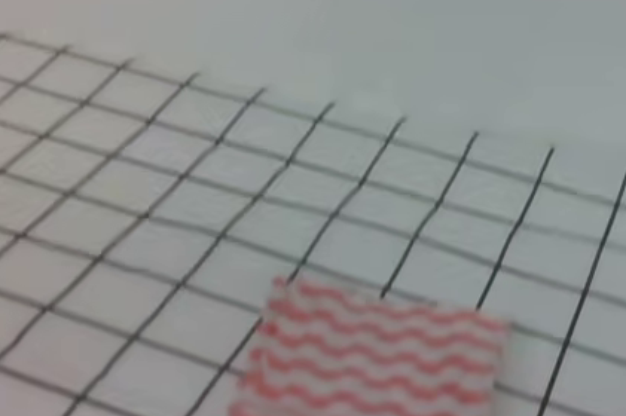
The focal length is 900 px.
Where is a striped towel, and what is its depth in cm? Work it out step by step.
Pixel: (369, 388)
Edges: (248, 357), (488, 410)
Size in pixels = √((488 - 248)² + (410 - 357)²) = 246 px
True size ≈ 10.8 cm
Distance from the camera = focal length × true size / size in pixels = 900 × 10.8 / 246 = 39.5 cm
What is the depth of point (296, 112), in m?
0.55
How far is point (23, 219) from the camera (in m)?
0.47
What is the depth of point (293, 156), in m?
0.52
